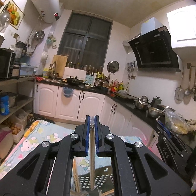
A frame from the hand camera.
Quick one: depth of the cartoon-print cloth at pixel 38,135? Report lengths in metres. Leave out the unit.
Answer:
0.41
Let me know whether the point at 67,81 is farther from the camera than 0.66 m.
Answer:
yep
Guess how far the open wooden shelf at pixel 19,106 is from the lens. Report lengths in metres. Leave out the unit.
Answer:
0.85
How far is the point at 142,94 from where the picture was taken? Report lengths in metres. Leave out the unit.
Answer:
1.50
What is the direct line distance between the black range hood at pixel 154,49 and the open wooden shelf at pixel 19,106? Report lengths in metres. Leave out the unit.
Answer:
1.98
